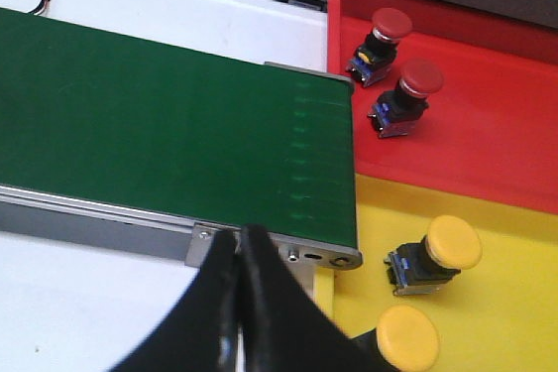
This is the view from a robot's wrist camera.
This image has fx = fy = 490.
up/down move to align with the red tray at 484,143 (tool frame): Down 109 mm.
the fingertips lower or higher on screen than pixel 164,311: Higher.
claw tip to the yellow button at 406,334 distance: 213 mm.
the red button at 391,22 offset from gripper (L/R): Right 136 mm.
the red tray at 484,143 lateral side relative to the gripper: Right.
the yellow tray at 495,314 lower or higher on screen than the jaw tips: Lower.
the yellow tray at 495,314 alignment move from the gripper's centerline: Right 195 mm, down 195 mm.
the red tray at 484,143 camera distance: 484 mm.
